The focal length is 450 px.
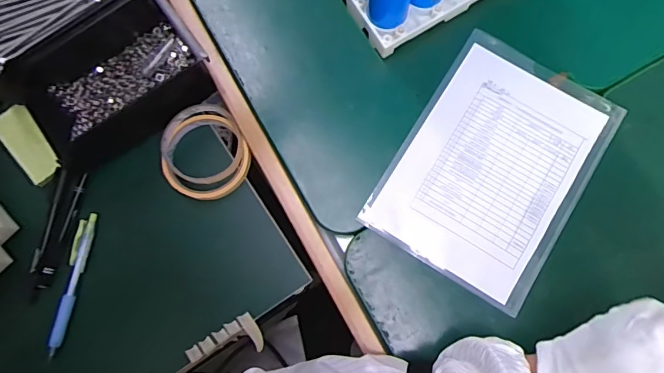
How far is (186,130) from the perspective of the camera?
48.0 centimetres

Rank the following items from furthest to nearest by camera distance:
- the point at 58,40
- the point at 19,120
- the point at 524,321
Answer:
the point at 19,120 → the point at 58,40 → the point at 524,321

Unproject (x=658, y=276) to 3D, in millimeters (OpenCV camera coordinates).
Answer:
(298, 82, 403)

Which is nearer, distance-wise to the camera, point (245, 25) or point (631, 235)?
point (631, 235)

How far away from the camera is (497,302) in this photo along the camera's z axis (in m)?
0.403

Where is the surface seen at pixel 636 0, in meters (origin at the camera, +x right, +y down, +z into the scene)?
(0.324, -0.197, 0.474)

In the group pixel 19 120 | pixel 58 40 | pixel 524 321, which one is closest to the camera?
pixel 524 321

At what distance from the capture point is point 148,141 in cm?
47.6

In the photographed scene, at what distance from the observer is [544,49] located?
1.519ft

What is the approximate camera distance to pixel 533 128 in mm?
434

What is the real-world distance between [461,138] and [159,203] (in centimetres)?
31.4

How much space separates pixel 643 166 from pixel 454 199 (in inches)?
7.22

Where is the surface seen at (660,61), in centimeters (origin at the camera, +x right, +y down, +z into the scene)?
(32.9, -12.5, 44.5)

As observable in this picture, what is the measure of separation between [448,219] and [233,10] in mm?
303

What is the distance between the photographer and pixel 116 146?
458 millimetres

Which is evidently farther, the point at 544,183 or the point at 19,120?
the point at 19,120

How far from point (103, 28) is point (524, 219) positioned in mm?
456

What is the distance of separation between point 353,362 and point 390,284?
7.6 cm

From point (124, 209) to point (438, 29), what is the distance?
0.371m

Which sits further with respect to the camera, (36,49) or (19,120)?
(19,120)

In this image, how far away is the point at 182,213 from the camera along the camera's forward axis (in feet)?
1.599

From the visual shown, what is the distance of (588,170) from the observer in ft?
1.387

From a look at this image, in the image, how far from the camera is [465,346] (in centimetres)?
35.9
